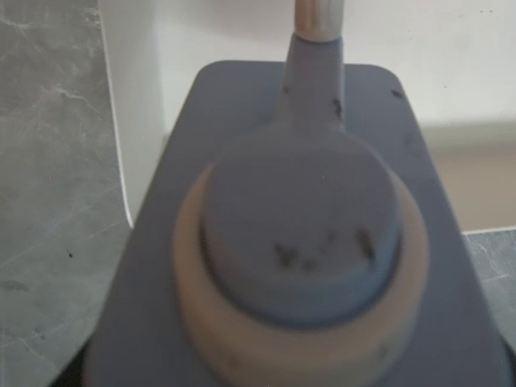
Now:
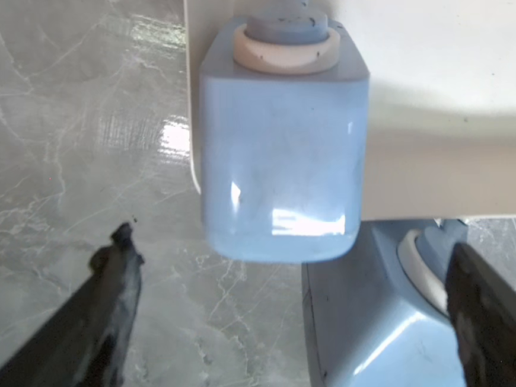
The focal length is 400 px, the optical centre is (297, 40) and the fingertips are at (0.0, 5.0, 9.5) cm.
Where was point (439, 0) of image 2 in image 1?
[390, 15]
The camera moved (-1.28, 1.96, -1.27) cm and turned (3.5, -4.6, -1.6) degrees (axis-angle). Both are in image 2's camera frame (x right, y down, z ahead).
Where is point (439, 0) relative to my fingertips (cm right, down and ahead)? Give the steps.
In image 1: (390, 15)
Lens distortion: small
With the camera's turn undone = (390, 15) rotated by (-3.5, 4.6, 1.6) degrees = (425, 42)
Parallax in y = 42 - 0 = 42 px
Pixels from centre = 42 - 40 = 2 px
Depth = (focal length × move down - pixels from centre × move ahead) / parallax = (400 × 1.96 - 2 × (-1.27)) / 42 = (784 - (-2.54)) / 42 = 786.54 / 42 = 18.7 cm
Right of the camera = (x - centre x) × depth / focal length = (439 - 297) × 18.7 / 400 = 6.6 cm
Down from the camera = (y - centre y) × depth / focal length = (0 - 40) × 18.7 / 400 = -1.9 cm
Offset = (right, down, depth) - fingertips = (6.6, -1.9, 18.7) - (0.0, 5.0, 9.5) = (6.6, -6.9, 9.2) cm
Between the fingers? no
